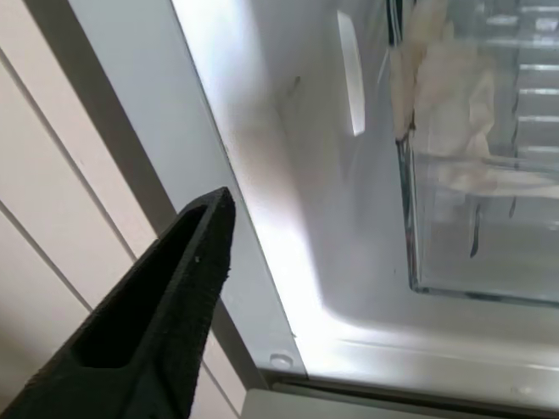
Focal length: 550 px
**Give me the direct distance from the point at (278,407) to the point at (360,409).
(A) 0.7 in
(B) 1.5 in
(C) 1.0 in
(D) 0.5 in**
(B)

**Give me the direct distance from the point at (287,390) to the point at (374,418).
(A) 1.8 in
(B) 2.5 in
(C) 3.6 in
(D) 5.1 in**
(A)

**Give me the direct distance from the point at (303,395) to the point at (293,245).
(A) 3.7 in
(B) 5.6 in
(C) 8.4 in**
(A)

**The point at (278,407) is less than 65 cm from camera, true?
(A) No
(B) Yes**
(B)

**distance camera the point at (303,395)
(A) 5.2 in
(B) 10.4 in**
(B)

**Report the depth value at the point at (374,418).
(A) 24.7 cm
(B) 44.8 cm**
(A)

